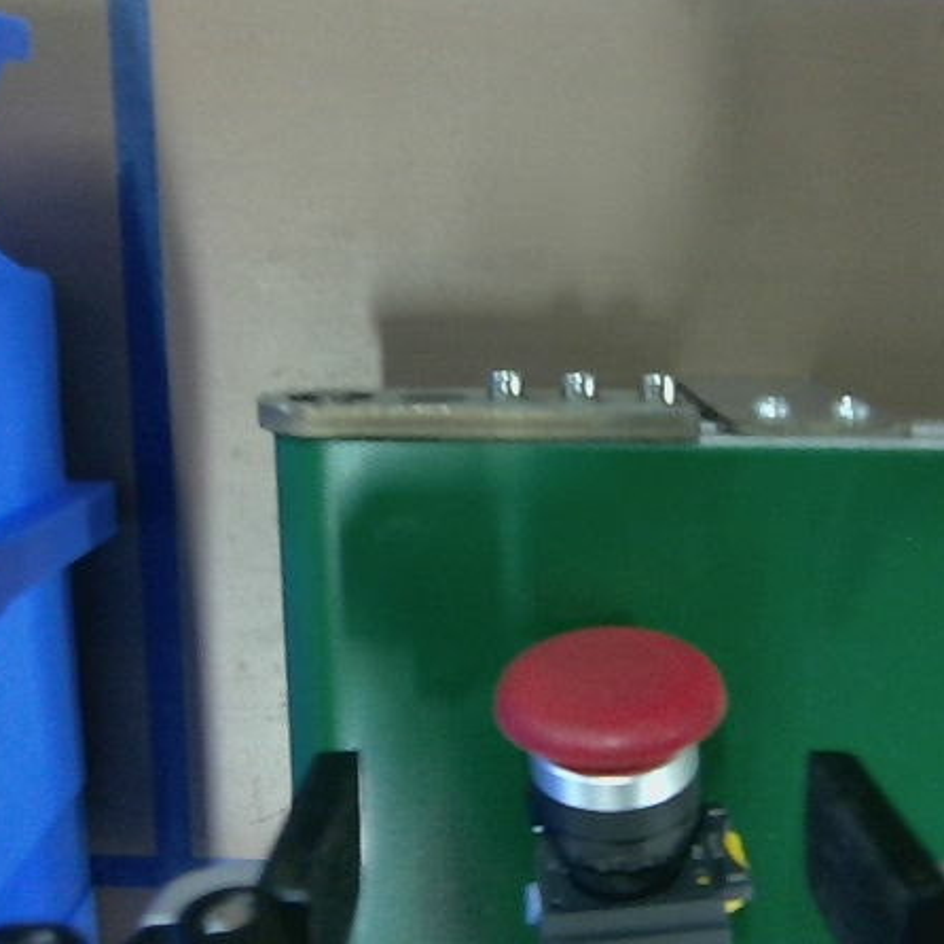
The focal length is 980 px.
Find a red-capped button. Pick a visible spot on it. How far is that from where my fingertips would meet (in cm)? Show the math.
Where the fingertips would meet: pixel (596, 792), depth ≈ 16.0 cm
Red-capped button: pixel (602, 699), depth ≈ 17.3 cm
Forward = object depth − fingertip depth = 17.3 − 16.0 = 1.3 cm
Right of the fingertips ≈ 0.2 cm
Down from the fingertips ≈ -1.2 cm
Distance = √(forward² + right² + down²) = √(1.3² + 0.2² + (-1.2)²) = 1.8 cm
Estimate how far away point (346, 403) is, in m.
0.18
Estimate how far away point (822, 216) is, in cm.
23.7
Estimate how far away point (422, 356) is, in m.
0.25
